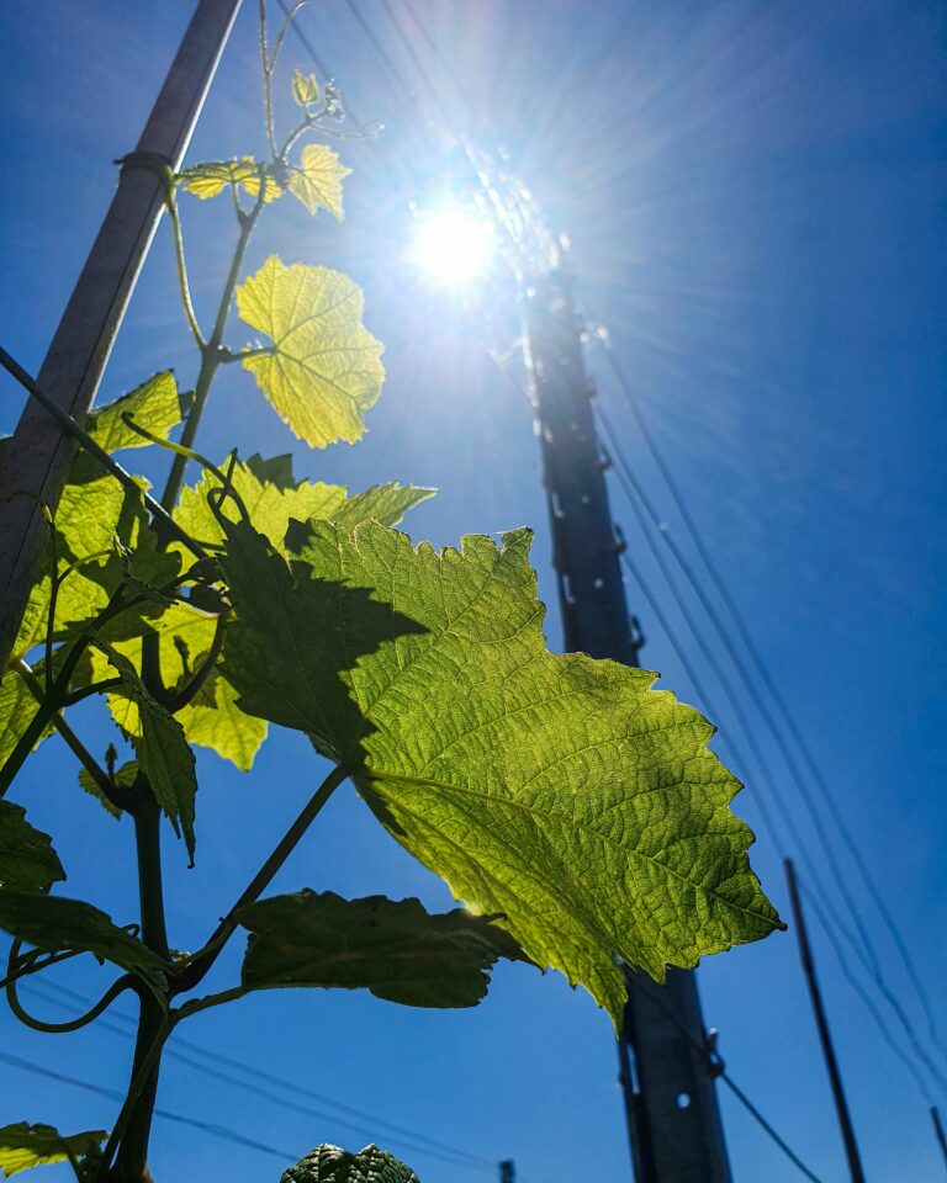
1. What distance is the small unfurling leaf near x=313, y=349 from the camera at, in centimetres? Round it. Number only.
36
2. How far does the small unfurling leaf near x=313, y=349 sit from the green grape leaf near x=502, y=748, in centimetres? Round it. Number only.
15
